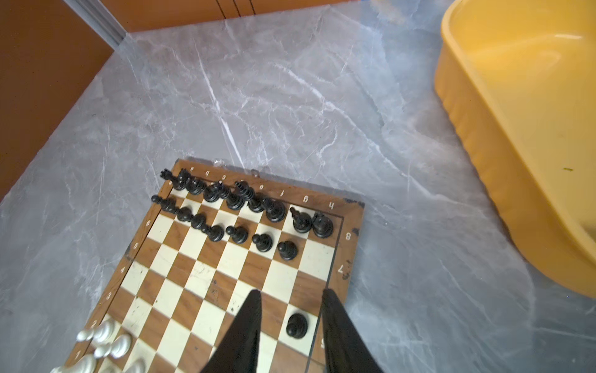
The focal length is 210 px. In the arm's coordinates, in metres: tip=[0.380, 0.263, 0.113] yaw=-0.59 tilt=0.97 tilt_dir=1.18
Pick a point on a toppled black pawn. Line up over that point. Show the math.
Toppled black pawn: at (296, 328)
Going straight down, the gripper lands at: (318, 298)
Error right in the image ≈ -0.017 m
Error up in the image ≈ -0.019 m
Image right, in the arm's axes = (cos(yaw), sin(yaw)) = (cos(-0.59), sin(-0.59)) = (0.831, -0.556)
Image up, in the arm's axes = (-sin(yaw), cos(yaw)) = (0.556, 0.831)
Move = error right * image right + error up * image up = -0.017 * (0.831, -0.556) + (-0.019) * (0.556, 0.831) = (-0.025, -0.006) m
Goal = tip + move = (0.380, 0.263) + (-0.025, -0.006) = (0.355, 0.257) m
Distance to move = sqrt((-0.025)^2 + (-0.006)^2) = 0.026 m
Lined up before moving (within 0.02 m)? 0.026 >= 0.02, so no
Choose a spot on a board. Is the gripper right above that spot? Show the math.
Board: at (181, 284)
Going straight down, the gripper lands at: (318, 298)
Error right in the image ≈ -0.134 m
Error up in the image ≈ 0.014 m
Image right, in the arm's axes = (cos(yaw), sin(yaw)) = (cos(-0.59), sin(-0.59)) = (0.831, -0.556)
Image up, in the arm's axes = (-sin(yaw), cos(yaw)) = (0.556, 0.831)
Move = error right * image right + error up * image up = -0.134 * (0.831, -0.556) + 0.014 * (0.556, 0.831) = (-0.104, 0.086) m
Goal = tip + move = (0.380, 0.263) + (-0.104, 0.086) = (0.276, 0.349) m
Distance to move = sqrt((-0.104)^2 + 0.086^2) = 0.135 m
Lined up (within 0.02 m)? 0.135 >= 0.02, so no
